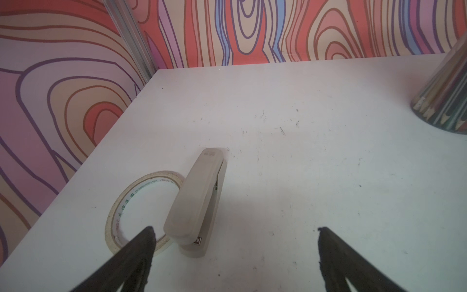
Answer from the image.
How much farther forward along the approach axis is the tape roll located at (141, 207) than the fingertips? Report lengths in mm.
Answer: 81 millimeters.
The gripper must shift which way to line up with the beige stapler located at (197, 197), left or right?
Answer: Left.
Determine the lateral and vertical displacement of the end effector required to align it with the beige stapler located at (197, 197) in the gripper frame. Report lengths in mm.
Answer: 36 millimeters left; 29 millimeters down.
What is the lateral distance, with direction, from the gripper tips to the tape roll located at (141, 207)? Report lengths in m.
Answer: 0.11 meters left.
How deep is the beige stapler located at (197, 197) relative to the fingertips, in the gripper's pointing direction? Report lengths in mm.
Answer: 58 millimeters.
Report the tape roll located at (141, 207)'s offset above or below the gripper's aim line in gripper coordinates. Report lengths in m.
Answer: 0.07 meters down.
